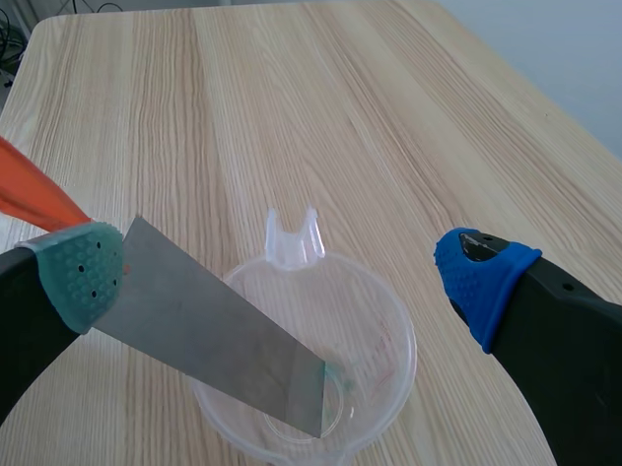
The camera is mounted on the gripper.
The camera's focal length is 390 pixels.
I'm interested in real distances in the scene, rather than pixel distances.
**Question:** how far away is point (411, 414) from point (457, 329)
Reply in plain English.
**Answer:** It's about 2.7 in.

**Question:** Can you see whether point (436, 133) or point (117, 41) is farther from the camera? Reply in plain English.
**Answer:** That's point (117, 41).

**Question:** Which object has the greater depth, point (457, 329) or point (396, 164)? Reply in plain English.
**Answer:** Point (396, 164), it's more distant.

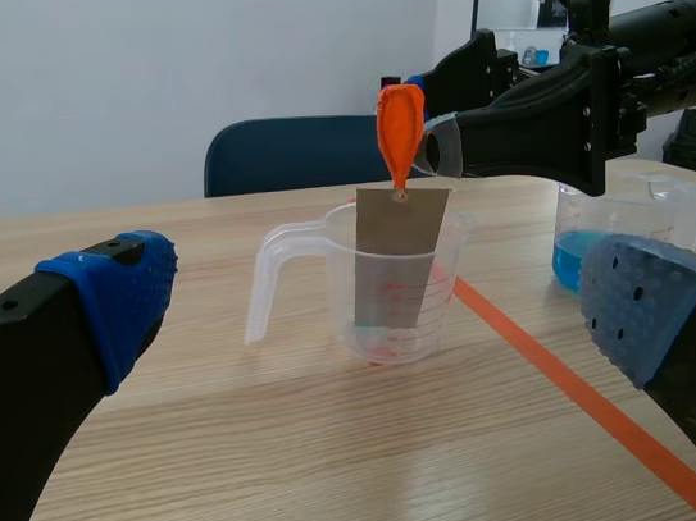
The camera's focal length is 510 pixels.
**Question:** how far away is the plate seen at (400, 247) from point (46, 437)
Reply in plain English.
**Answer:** It's about 9.1 in.

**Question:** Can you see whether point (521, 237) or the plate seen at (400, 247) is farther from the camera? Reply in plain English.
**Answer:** That's point (521, 237).

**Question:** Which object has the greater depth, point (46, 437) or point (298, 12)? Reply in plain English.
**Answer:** Point (298, 12), it's more distant.

